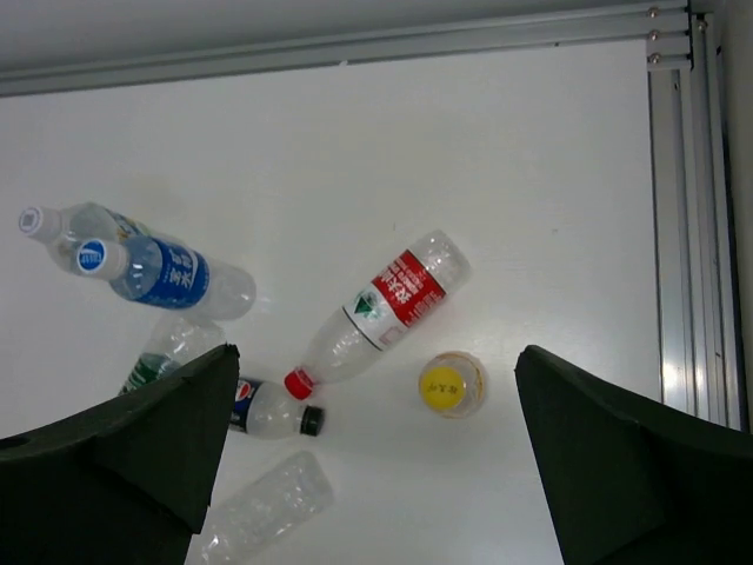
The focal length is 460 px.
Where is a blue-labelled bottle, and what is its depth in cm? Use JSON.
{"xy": [153, 271], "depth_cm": 40.0}
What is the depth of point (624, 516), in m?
0.083
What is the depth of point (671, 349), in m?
0.441
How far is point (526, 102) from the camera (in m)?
0.521
